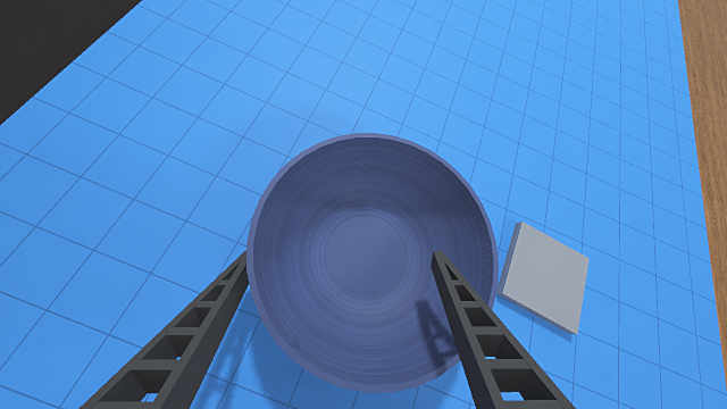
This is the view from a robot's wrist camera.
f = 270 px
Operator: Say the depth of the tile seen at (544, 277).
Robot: 19.4cm
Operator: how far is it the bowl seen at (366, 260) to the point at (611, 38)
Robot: 40.6cm
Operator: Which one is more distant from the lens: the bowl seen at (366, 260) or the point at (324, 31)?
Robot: the point at (324, 31)
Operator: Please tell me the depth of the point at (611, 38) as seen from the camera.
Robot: 32.2cm
